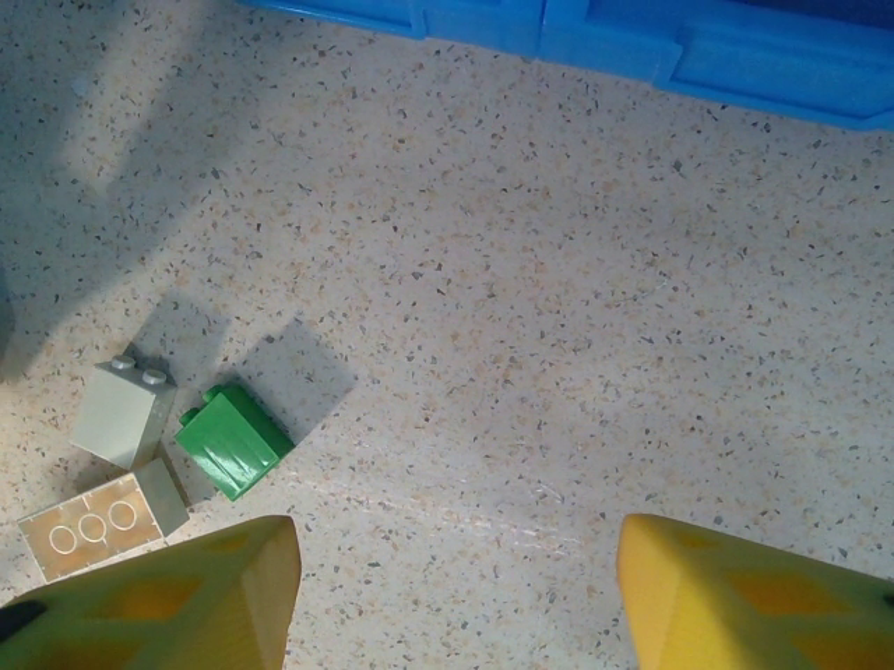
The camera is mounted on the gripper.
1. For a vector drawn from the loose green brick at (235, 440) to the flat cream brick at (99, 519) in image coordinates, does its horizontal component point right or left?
left
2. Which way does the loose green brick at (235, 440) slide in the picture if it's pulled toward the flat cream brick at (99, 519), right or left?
left
